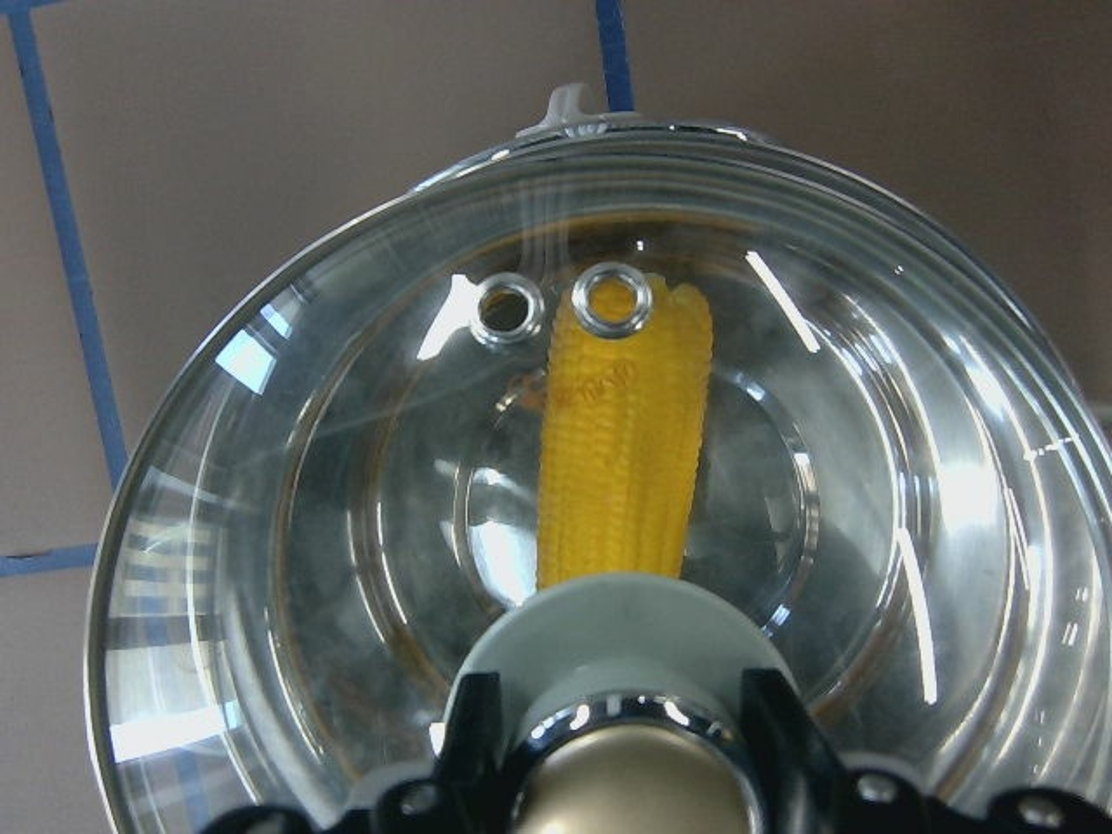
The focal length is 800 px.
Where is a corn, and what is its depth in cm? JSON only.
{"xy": [628, 398], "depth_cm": 23.7}
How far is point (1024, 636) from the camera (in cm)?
21.7
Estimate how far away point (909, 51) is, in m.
0.306
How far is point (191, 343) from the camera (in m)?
0.344
